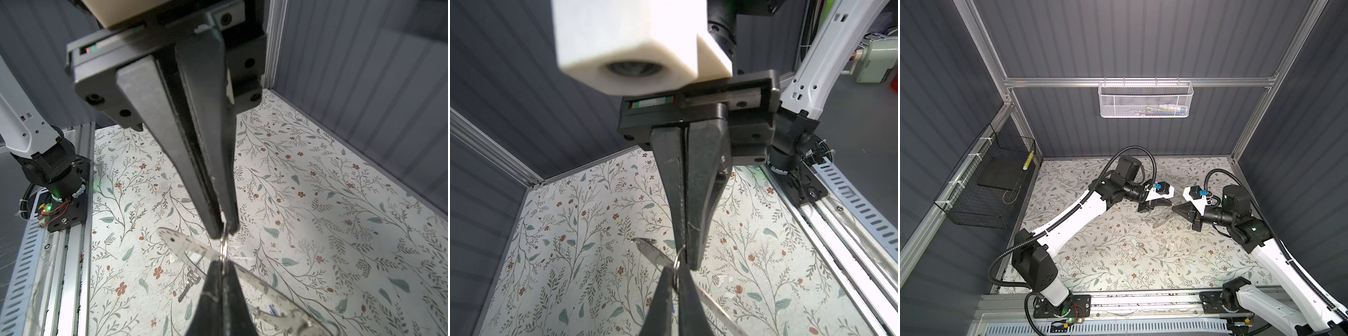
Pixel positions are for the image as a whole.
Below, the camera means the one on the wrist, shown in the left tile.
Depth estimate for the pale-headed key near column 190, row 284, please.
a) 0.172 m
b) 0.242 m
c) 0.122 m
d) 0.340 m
d
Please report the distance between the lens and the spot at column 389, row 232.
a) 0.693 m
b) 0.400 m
b
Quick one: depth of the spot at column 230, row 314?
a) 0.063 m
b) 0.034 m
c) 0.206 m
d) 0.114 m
a
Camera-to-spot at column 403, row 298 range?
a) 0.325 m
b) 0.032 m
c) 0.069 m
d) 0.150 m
a
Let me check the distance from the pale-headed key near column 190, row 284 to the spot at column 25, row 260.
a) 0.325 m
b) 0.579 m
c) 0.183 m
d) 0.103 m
a
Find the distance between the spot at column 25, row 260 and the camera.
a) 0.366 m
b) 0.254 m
a
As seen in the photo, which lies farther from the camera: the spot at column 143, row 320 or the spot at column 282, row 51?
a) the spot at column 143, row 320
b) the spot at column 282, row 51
b
